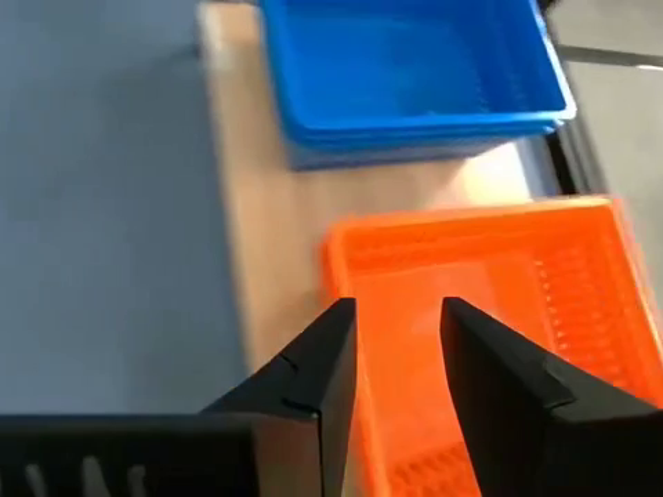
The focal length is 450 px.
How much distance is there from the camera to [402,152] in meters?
0.23

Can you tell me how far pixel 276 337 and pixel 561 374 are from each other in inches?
6.75

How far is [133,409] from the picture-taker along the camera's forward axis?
0.773 feet

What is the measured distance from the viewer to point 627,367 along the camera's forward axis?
20.9 centimetres

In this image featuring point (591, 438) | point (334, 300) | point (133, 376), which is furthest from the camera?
point (133, 376)

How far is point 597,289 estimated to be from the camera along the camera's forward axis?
222 millimetres

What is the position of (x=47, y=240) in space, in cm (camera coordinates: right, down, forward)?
(-14.8, -0.4, 24.6)

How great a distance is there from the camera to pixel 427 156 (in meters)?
0.26

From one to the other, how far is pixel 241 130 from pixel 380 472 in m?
0.18

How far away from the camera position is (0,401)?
22.2cm

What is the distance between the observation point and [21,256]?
0.24 meters

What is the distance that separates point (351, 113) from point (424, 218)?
0.325 ft

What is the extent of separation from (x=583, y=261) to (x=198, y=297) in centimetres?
21.2

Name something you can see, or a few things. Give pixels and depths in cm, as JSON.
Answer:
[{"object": "red-orange baskets", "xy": [522, 278], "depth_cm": 25.5}]

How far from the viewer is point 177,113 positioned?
28.5 centimetres

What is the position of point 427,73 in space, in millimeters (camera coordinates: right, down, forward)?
(61, -111, 278)

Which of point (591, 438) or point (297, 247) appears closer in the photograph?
point (591, 438)

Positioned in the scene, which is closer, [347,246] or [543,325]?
[347,246]
